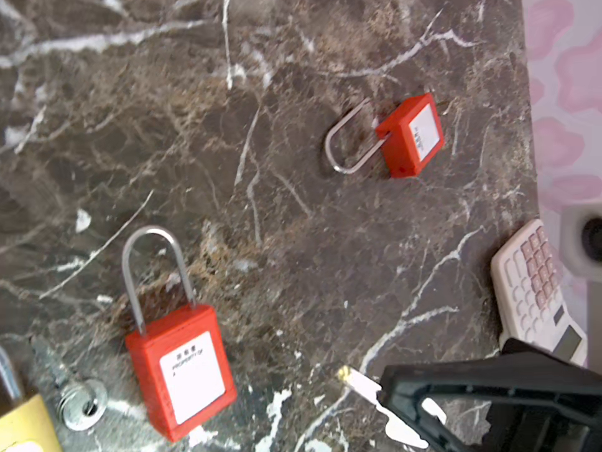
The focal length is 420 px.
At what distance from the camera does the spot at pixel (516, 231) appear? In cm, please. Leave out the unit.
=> 49.0
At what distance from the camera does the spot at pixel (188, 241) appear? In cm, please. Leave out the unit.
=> 20.0
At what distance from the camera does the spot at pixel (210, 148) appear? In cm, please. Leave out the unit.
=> 21.2
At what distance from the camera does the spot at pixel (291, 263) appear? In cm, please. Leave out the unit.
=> 25.2
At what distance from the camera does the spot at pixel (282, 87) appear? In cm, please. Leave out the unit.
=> 25.0
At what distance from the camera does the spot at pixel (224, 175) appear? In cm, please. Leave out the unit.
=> 21.8
